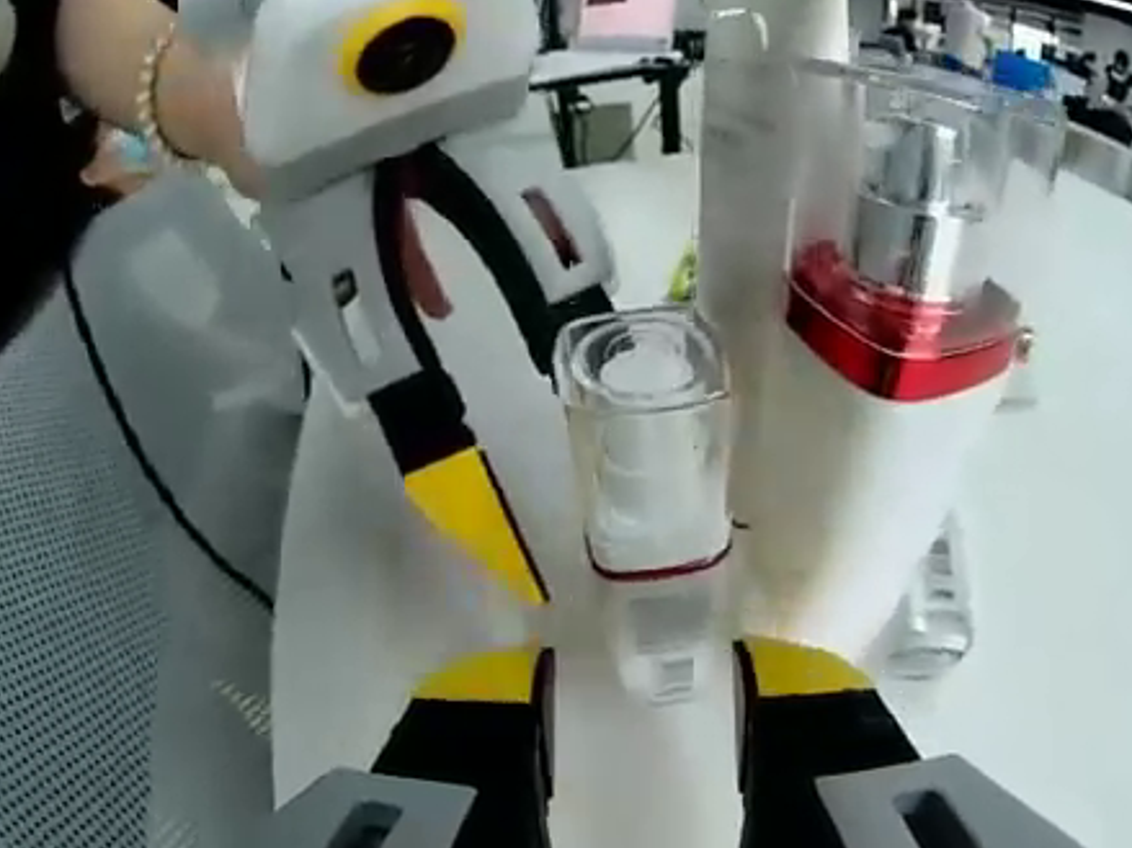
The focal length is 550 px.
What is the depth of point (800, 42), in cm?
8.2
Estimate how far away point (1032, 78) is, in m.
1.712
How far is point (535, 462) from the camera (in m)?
0.244
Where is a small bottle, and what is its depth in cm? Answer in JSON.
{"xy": [638, 372], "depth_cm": 8.6}
